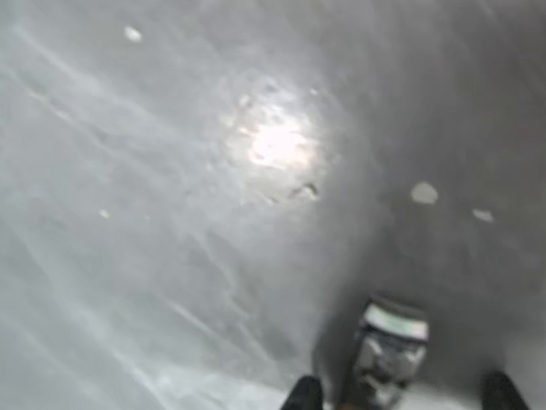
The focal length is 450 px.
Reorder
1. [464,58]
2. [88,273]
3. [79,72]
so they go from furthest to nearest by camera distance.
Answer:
[88,273] → [79,72] → [464,58]

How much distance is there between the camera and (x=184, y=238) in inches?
3.74

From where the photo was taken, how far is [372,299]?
8.9 centimetres

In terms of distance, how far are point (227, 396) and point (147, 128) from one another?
0.196 feet

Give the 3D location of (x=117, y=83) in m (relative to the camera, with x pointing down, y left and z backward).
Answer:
(-0.020, 0.025, -0.084)

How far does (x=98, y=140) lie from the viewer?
0.297 feet

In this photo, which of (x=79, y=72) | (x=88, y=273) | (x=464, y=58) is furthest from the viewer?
(x=88, y=273)

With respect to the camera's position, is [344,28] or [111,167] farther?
[111,167]

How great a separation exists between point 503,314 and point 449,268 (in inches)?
0.57

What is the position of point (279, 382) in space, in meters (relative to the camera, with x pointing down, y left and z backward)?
(0.036, -0.003, -0.106)

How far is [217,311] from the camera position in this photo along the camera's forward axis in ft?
0.331

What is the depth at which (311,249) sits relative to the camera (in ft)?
0.288

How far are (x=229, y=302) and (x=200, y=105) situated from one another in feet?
0.128

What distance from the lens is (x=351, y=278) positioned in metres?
0.088

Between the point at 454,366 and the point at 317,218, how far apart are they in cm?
4.1

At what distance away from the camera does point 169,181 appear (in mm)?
90

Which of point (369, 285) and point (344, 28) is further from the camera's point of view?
point (369, 285)

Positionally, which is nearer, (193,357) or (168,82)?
(168,82)

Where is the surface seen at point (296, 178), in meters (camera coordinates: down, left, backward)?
(-0.005, -0.005, -0.082)

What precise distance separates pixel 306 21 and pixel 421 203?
35mm

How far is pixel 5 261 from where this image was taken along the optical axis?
0.362 ft

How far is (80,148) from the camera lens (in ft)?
0.303
